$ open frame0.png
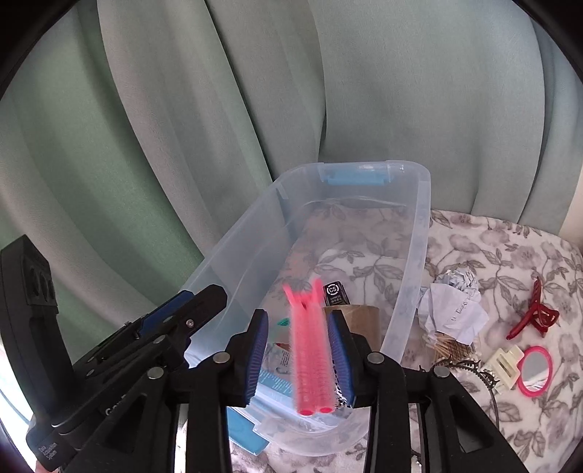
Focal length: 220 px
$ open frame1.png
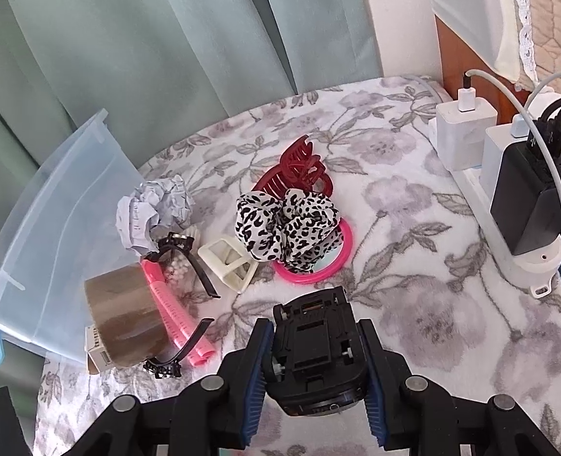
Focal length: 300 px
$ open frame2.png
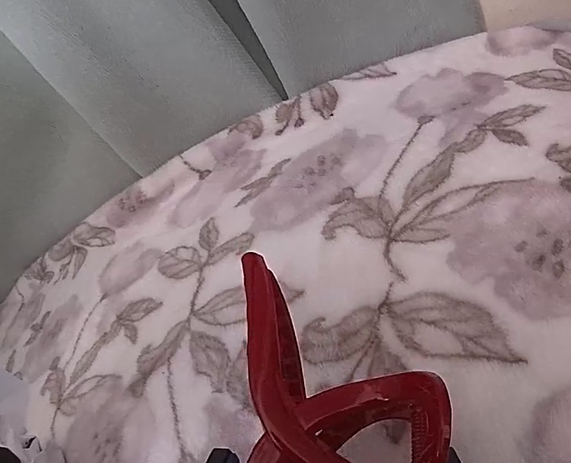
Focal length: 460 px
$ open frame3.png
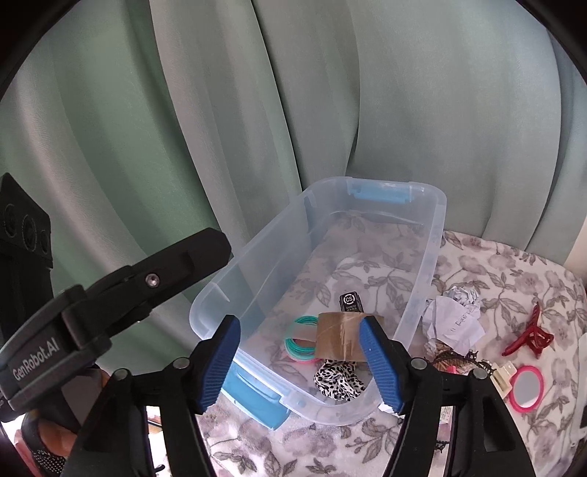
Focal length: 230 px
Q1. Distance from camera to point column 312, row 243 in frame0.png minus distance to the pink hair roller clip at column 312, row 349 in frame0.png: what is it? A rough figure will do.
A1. 12 inches

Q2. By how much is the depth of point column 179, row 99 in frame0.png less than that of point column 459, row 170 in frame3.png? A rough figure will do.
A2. 2 inches

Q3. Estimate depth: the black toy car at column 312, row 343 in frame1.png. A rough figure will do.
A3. 4 inches

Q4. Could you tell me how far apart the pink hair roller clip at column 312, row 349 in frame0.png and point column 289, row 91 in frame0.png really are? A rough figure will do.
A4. 14 inches

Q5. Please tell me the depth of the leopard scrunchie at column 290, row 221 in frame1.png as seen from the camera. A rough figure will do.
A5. 9 inches

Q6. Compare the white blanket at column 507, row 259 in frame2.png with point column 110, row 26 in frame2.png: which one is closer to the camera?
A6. the white blanket at column 507, row 259 in frame2.png

